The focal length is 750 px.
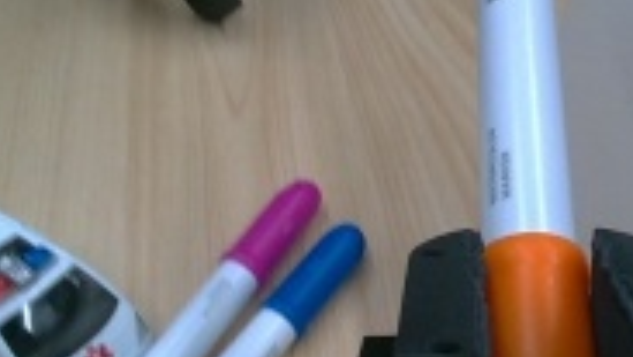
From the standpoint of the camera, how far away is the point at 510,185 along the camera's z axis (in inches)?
4.37

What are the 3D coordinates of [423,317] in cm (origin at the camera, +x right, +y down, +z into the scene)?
(1.2, 1.5, 7.9)

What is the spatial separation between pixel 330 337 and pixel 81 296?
77 mm

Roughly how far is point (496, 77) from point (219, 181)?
181mm

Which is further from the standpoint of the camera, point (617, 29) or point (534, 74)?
point (617, 29)

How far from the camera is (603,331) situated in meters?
0.085

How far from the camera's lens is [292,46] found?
36.3 cm

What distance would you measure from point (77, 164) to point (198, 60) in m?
0.075

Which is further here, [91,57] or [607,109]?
[91,57]

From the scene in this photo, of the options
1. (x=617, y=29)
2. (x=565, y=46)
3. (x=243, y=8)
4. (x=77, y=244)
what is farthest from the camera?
(x=243, y=8)

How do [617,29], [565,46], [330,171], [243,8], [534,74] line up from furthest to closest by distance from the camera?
[243,8] > [330,171] > [565,46] > [617,29] > [534,74]

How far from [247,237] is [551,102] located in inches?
6.07

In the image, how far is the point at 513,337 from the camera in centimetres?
9.0

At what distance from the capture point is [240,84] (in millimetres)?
343

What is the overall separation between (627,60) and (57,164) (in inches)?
8.33

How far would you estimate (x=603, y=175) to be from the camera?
0.770 ft

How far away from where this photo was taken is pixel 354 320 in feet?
0.852

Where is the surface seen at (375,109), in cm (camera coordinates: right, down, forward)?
(2.7, -3.0, 33.5)

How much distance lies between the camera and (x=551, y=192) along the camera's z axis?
0.354ft

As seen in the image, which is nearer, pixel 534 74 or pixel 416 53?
pixel 534 74

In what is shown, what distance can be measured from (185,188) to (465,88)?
0.438ft

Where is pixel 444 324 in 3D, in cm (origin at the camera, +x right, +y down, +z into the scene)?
(1.3, 1.5, 7.7)

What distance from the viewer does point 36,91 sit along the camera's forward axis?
33.6 cm
